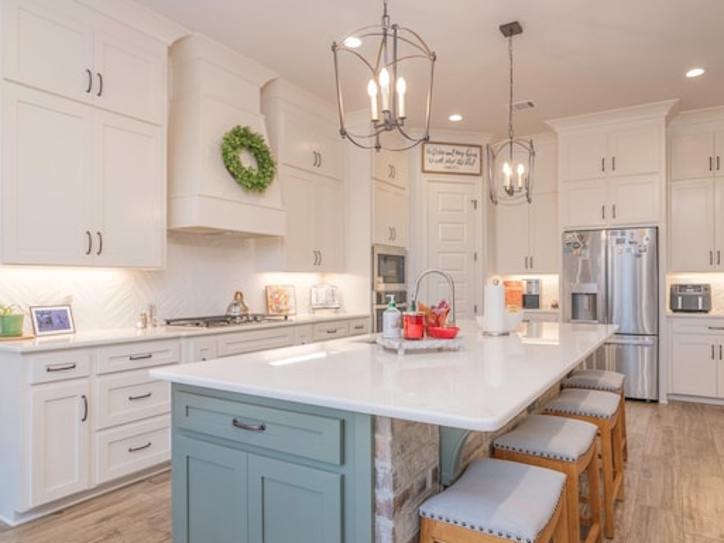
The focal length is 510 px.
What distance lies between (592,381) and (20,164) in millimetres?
3387

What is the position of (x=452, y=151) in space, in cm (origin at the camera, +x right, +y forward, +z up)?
(103, 578, 136)

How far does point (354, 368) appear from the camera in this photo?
178 centimetres

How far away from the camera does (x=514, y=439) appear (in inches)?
78.4

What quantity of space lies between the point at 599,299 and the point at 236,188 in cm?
369

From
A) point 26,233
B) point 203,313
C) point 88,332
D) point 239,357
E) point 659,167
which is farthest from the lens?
point 659,167

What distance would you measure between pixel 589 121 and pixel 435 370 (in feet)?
14.6

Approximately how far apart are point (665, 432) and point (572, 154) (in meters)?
2.88

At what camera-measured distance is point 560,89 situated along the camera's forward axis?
4431 mm

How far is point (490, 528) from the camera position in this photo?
1.36 meters

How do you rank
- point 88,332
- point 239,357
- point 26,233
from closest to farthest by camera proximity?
1. point 239,357
2. point 26,233
3. point 88,332

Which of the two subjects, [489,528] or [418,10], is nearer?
[489,528]

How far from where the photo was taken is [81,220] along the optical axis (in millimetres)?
2973

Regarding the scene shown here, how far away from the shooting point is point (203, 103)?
3633mm

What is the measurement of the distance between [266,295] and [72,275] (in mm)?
1687

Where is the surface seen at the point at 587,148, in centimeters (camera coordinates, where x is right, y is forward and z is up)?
(237, 528, 129)

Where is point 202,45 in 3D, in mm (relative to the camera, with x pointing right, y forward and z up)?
(-1107, 3595, 1573)

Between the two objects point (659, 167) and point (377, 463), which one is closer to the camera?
point (377, 463)

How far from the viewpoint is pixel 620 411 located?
301cm

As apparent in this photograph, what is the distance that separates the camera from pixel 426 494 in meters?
1.64

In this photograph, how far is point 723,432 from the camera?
12.9 ft

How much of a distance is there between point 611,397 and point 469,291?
10.2ft
